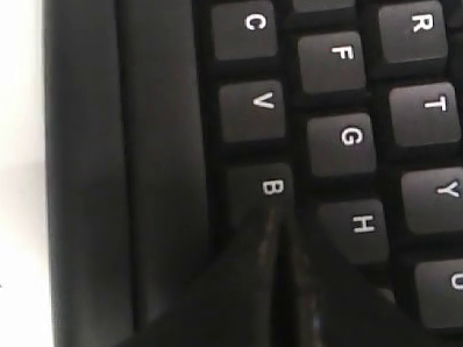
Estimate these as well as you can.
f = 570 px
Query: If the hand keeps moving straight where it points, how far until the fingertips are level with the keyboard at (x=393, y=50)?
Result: approximately 2.4 centimetres
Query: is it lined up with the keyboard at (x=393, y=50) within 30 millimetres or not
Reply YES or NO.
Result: NO
